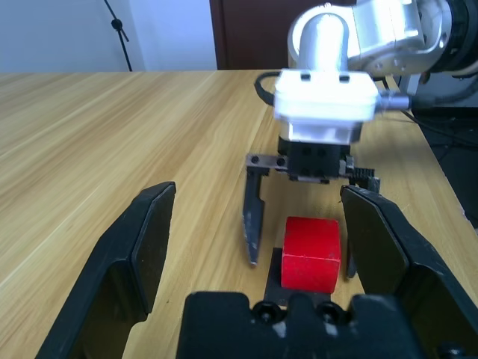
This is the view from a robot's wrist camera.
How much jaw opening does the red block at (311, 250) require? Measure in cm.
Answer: 3.9cm
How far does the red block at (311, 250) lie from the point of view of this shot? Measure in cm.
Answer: 20.9cm
